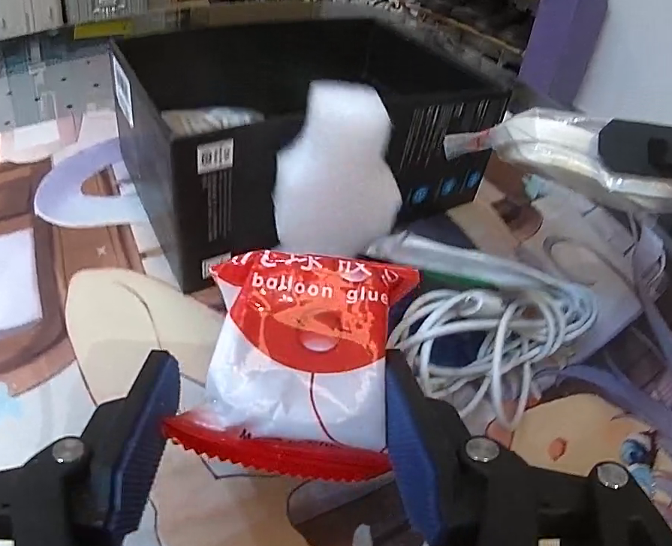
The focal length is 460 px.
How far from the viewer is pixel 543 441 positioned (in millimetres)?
162

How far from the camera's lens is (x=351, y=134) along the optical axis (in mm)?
131

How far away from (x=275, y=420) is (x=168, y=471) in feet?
0.182

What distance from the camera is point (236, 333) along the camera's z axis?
0.114 metres

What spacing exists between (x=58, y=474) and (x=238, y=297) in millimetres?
65

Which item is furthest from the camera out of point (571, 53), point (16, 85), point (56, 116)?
point (571, 53)

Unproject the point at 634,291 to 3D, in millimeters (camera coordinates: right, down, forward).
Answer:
(181, 14, 237)

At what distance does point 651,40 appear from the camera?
1.101 meters

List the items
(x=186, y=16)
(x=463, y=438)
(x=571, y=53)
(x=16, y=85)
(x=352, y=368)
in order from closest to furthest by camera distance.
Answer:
1. (x=463, y=438)
2. (x=352, y=368)
3. (x=16, y=85)
4. (x=186, y=16)
5. (x=571, y=53)

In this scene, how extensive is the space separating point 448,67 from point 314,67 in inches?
3.44

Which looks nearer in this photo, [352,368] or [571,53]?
[352,368]

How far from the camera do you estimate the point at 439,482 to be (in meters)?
0.077

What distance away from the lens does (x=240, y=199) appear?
0.165 meters

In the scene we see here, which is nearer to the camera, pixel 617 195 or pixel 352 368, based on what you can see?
pixel 352 368

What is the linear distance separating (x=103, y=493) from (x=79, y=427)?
8.3cm

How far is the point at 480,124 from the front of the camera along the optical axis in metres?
0.217

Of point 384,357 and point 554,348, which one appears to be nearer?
point 384,357

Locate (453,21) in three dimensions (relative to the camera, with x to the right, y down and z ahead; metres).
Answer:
(0.469, -0.925, 1.507)

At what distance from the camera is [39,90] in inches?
12.63

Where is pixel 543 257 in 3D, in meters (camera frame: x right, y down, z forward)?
(0.118, -0.007, 0.243)

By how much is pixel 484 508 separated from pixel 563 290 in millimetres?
143

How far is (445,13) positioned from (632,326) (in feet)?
5.472

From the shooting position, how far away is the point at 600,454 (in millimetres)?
160
